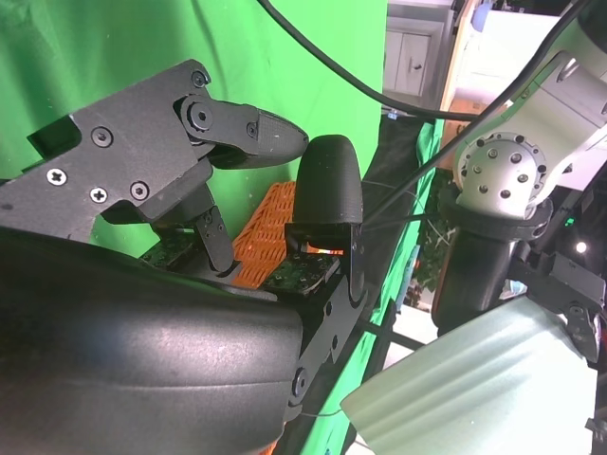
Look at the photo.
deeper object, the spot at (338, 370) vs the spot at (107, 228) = the spot at (338, 370)
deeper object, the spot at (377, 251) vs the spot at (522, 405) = the spot at (377, 251)
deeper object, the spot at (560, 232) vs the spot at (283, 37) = the spot at (560, 232)
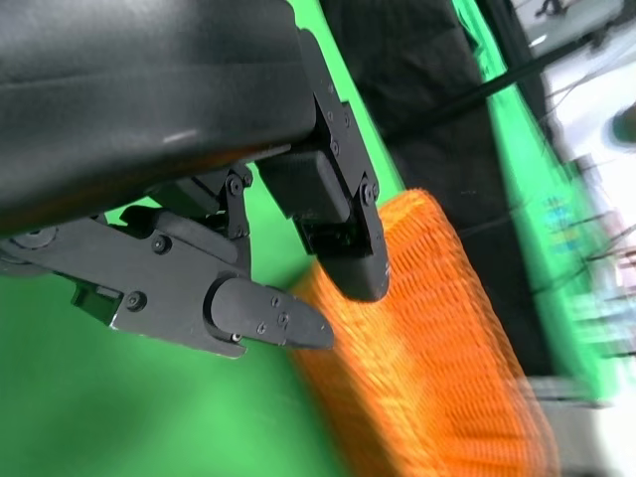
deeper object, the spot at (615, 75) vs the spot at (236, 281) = the spot at (615, 75)
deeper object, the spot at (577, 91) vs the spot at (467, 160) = the spot at (577, 91)
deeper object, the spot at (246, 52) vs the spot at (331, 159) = the spot at (331, 159)
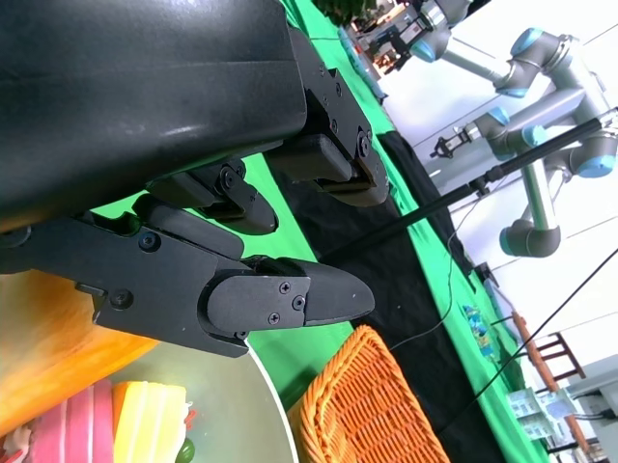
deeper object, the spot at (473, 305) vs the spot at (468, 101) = the spot at (468, 101)
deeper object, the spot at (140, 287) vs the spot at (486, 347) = the spot at (486, 347)
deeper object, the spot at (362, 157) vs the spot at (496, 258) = the spot at (496, 258)
